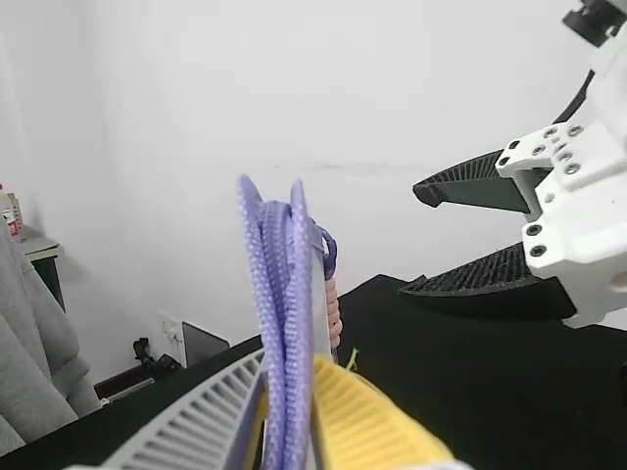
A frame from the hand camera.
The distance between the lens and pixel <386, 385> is 554mm.
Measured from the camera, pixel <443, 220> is 827mm away.
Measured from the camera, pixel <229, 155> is 1252mm away.
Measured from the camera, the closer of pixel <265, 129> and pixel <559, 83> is pixel <559, 83>.
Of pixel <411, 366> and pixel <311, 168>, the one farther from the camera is pixel <311, 168>.
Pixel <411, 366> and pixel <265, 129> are 722mm apart.
